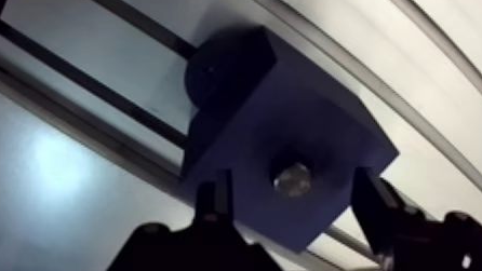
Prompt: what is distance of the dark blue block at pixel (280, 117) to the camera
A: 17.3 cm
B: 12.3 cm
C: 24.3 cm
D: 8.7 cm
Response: A: 17.3 cm

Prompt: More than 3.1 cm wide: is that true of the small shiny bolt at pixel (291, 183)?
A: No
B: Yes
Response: A: No

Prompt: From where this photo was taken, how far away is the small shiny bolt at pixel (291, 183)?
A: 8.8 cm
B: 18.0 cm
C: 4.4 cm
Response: B: 18.0 cm

